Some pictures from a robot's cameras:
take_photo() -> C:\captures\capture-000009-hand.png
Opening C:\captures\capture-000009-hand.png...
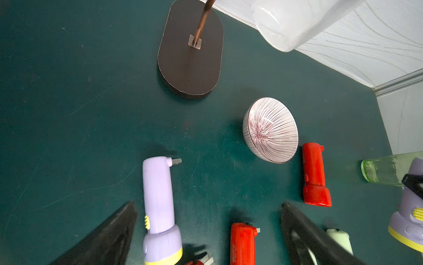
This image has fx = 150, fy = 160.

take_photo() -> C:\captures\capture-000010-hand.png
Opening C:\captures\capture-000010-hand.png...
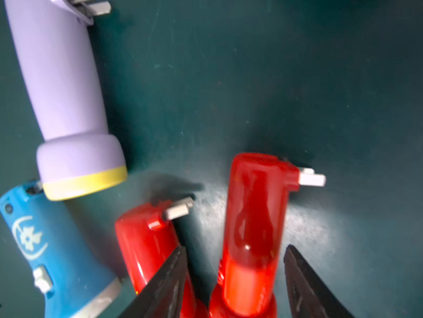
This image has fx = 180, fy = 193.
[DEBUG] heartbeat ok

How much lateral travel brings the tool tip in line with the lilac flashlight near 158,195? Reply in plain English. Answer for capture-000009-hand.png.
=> Looks like 0.07 m left.
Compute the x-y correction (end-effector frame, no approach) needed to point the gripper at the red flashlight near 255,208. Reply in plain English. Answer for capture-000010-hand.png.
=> That's 0.01 m right and 0.02 m up.
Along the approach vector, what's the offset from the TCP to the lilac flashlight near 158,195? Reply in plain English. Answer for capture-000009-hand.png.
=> About 0.07 m along the axis.
